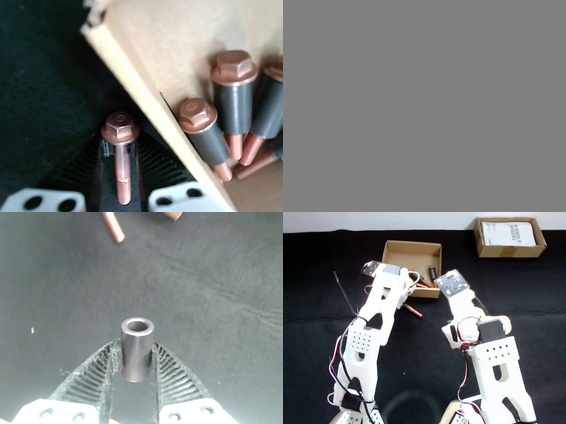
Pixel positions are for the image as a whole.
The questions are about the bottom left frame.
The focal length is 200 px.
Distance of the surface at (191, 404) relative to the upright grey sleeve at (137, 340) (inches)?
Answer:
roughly 1.8 in
What's the distance from my viewpoint to the upright grey sleeve at (137, 340) (inches)?
Answer:
roughly 4.5 in
Depth to the surface at (109, 240), please. (Unit: inches)
Answer:
roughly 9.4 in
depth check: the surface at (191, 404) vs the surface at (178, 254), which is farther
Answer:
the surface at (178, 254)
